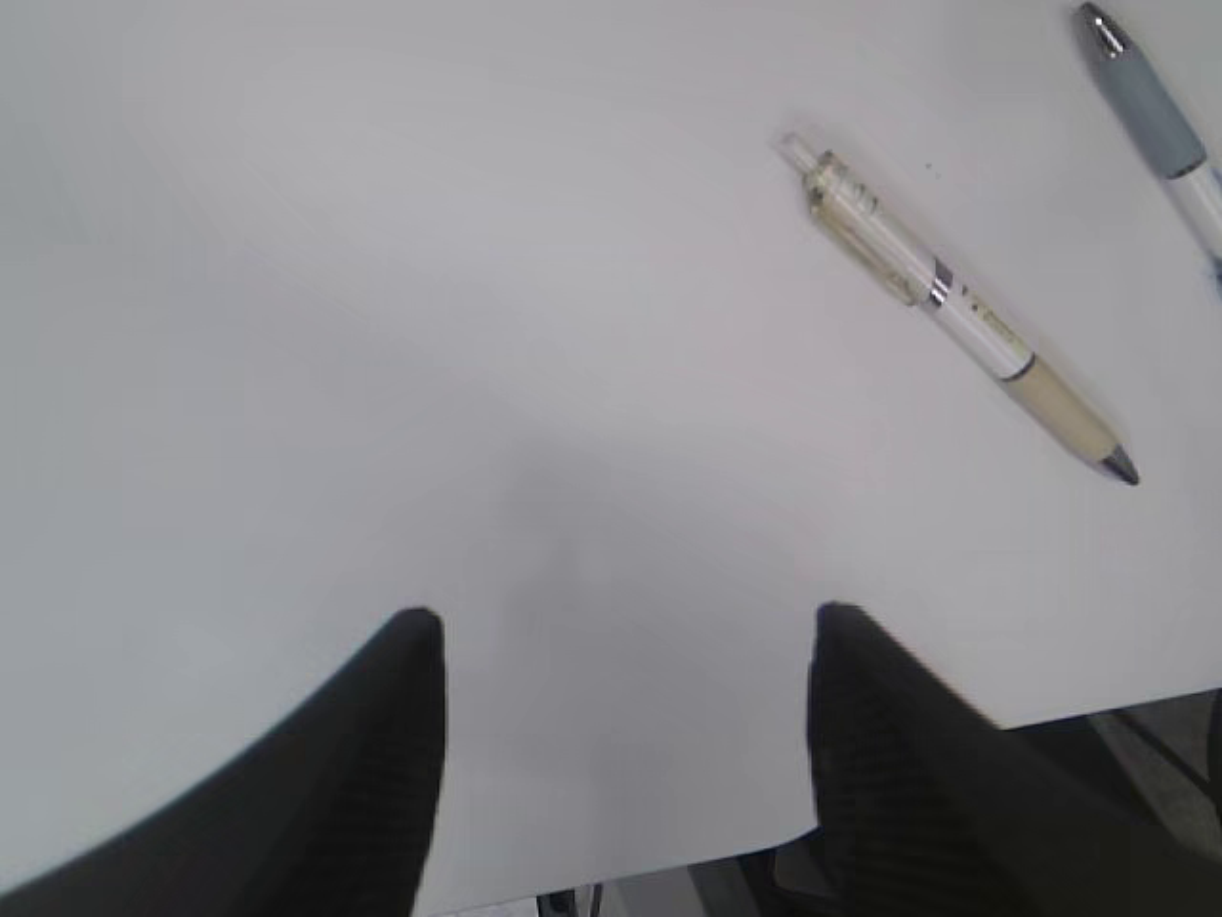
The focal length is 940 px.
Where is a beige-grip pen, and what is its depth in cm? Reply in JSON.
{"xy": [842, 201], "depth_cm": 26.0}
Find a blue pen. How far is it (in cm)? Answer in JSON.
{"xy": [1127, 77], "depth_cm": 26.8}
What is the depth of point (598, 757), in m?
0.29
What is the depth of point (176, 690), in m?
0.26
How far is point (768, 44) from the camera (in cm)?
25.9
